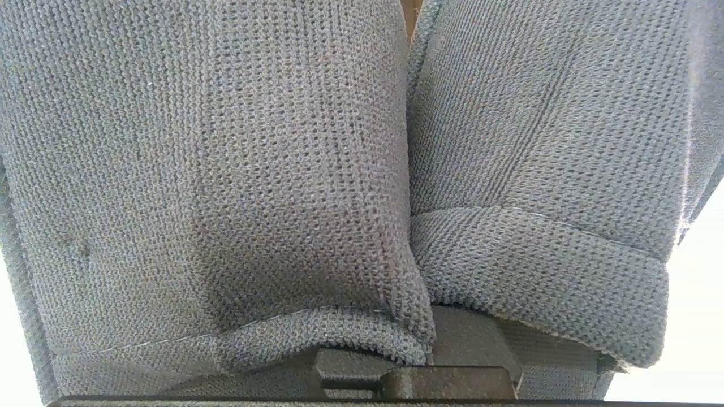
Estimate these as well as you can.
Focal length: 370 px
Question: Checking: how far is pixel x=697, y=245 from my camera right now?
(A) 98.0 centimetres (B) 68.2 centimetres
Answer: B

